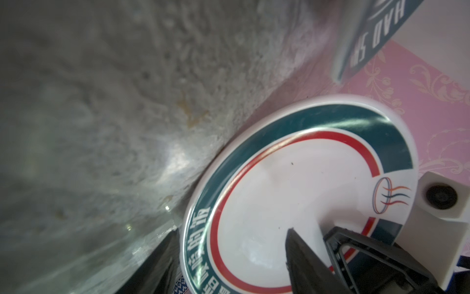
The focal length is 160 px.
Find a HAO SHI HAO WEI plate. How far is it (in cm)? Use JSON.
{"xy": [320, 168], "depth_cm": 11.3}
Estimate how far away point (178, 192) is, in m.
0.080
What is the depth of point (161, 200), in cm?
7.3
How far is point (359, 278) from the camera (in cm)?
14.6
